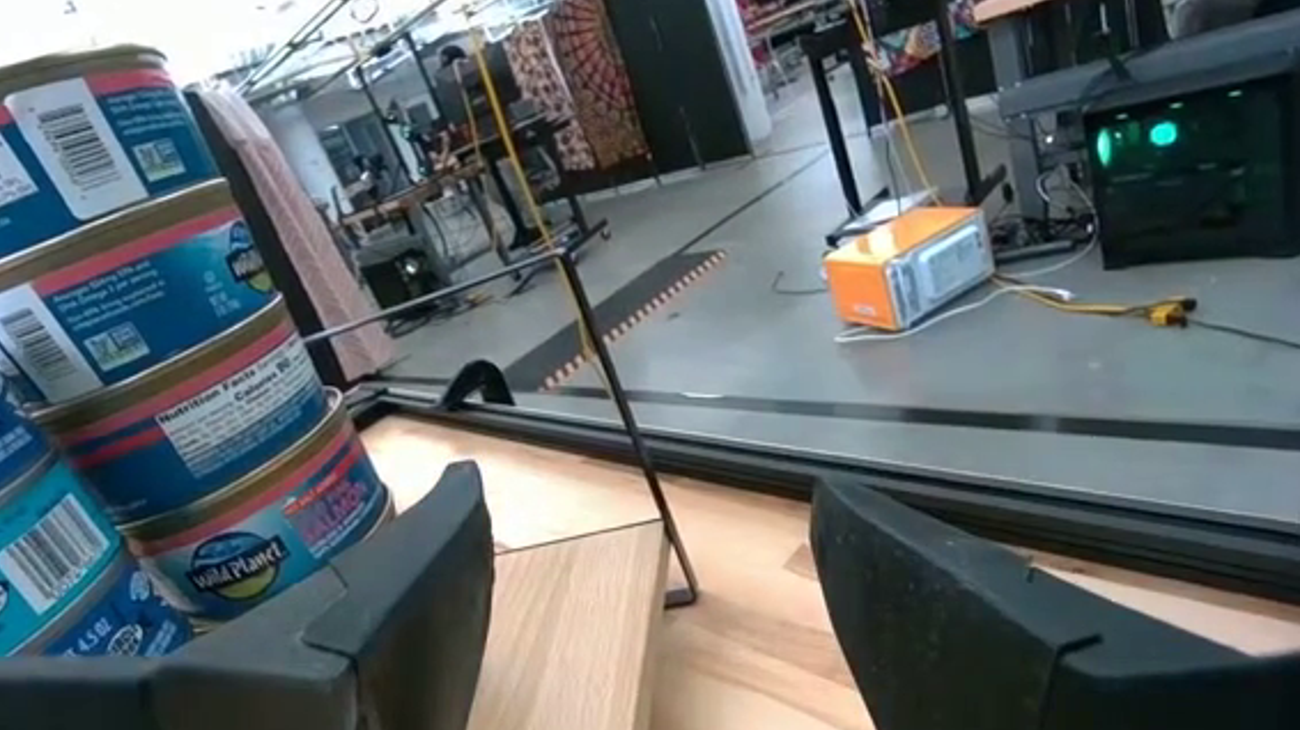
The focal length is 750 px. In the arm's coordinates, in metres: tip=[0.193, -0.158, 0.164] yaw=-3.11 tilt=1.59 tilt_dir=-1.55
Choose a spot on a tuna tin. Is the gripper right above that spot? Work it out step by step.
Tuna tin: at (115, 294)
Spot straight below the gripper: below the image
Gap right in the image ≈ -0.129 m
Gap up in the image ≈ 0.102 m
Image right, in the arm's axes = (cos(yaw), sin(yaw)) = (cos(-3.11), sin(-3.11)) = (-1.000, -0.032)
Image up, in the arm's axes = (-sin(yaw), cos(yaw)) = (0.032, -1.000)
Move = gap right × image right + gap up × image up = -0.129 × (-1.000, -0.032) + 0.102 × (0.032, -1.000) = (0.132, -0.098) m
New position = tip + move = (0.193, -0.158) + (0.132, -0.098) = (0.325, -0.256) m
Length of the move = √(0.132² + (-0.098)²) = 0.164 m
Lined up (within 0.02 m)? 0.164 ≥ 0.02, so no
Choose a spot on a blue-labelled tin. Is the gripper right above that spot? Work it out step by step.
Blue-labelled tin: at (51, 141)
Spot straight below the gripper: below the image
Gap right in the image ≈ -0.122 m
Gap up in the image ≈ 0.102 m
Image right, in the arm's axes = (cos(yaw), sin(yaw)) = (cos(-3.11), sin(-3.11)) = (-1.000, -0.032)
Image up, in the arm's axes = (-sin(yaw), cos(yaw)) = (0.032, -1.000)
Move = gap right × image right + gap up × image up = -0.122 × (-1.000, -0.032) + 0.102 × (0.032, -1.000) = (0.125, -0.098) m
New position = tip + move = (0.193, -0.158) + (0.125, -0.098) = (0.318, -0.256) m
Length of the move = √(0.125² + (-0.098)²) = 0.159 m
Lined up (within 0.02 m)? 0.159 ≥ 0.02, so no
